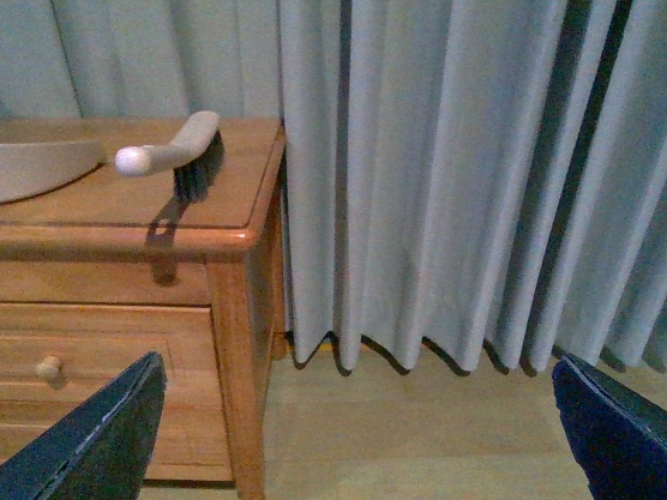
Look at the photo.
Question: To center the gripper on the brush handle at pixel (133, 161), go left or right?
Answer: left

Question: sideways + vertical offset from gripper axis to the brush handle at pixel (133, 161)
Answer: left: 15 centimetres, down: 4 centimetres

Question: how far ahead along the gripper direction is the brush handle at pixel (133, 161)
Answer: about 27 centimetres

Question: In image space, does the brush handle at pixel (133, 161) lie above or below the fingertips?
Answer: above

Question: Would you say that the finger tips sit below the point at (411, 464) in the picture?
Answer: no

